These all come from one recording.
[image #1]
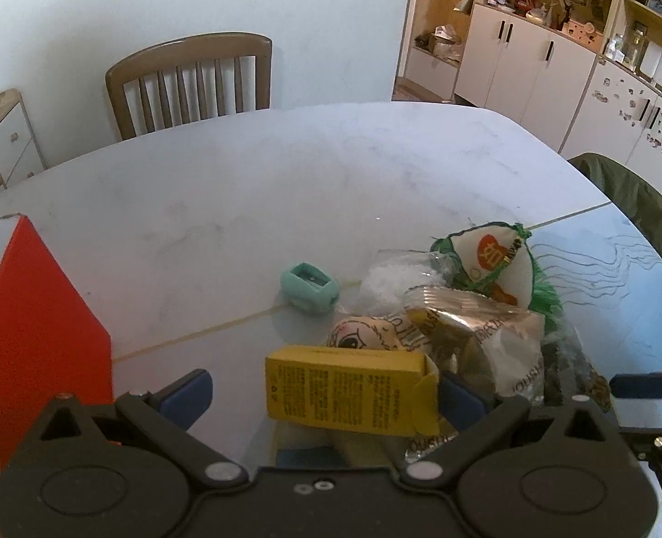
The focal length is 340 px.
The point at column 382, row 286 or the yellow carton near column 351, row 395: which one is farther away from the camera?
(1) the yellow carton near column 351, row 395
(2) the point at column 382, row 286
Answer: 2
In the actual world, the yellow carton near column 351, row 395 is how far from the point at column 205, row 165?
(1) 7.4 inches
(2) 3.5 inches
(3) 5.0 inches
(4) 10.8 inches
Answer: 4
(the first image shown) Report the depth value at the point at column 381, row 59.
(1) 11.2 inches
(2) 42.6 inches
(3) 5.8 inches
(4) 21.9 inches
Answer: 2
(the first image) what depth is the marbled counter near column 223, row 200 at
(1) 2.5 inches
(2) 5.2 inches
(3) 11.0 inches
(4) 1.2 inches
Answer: 3
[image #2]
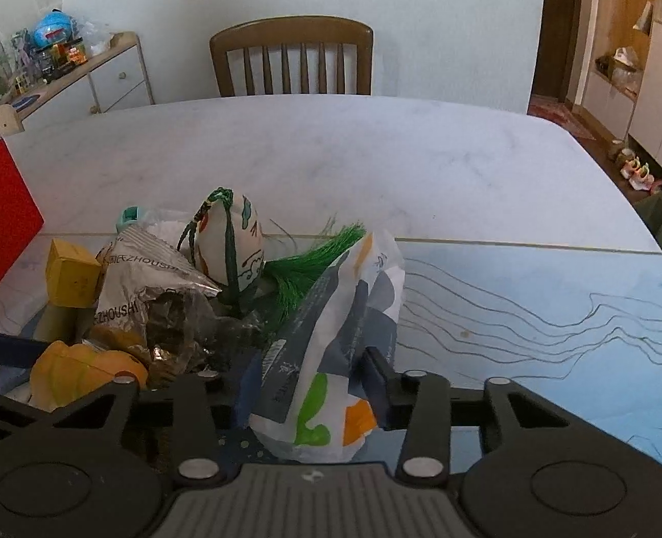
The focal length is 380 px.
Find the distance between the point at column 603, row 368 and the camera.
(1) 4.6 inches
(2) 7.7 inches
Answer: 2
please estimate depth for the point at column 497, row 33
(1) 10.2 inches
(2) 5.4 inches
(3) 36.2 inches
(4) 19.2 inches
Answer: 3
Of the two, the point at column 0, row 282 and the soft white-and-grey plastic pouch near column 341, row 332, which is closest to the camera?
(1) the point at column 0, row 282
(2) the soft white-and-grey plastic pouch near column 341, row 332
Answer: 2
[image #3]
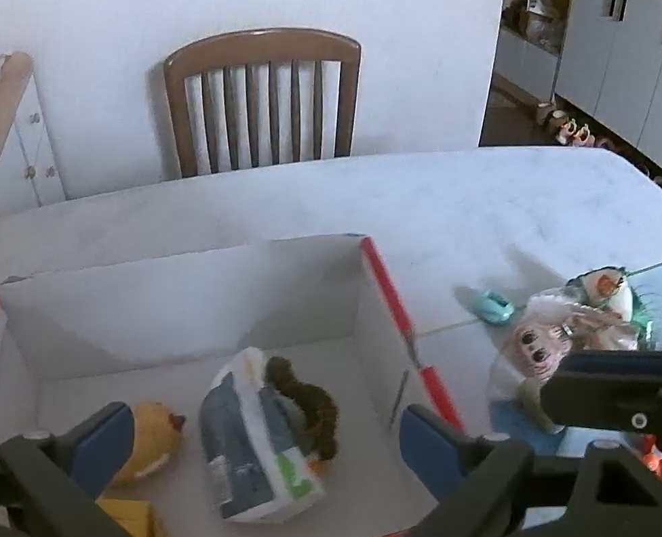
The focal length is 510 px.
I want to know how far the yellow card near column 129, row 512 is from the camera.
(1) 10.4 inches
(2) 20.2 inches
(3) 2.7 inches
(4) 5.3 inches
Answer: 1
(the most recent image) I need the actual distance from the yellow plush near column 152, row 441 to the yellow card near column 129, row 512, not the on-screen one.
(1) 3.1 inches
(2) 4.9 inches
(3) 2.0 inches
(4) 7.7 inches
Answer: 3
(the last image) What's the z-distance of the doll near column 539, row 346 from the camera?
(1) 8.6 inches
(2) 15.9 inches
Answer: 2
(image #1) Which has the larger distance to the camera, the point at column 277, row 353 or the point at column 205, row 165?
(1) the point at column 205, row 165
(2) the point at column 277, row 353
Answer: 1
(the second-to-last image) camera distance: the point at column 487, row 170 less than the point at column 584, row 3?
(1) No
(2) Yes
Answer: 2
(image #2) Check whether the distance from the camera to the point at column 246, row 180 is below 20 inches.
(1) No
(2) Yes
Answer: 2
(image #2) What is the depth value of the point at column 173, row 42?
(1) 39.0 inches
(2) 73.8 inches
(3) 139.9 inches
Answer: 1
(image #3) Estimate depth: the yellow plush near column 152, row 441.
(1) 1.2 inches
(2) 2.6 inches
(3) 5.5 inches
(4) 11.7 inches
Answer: 4
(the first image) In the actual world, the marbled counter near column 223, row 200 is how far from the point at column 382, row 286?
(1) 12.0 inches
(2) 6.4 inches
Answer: 2
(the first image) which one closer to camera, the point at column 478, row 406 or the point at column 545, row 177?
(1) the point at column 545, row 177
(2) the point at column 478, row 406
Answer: 2
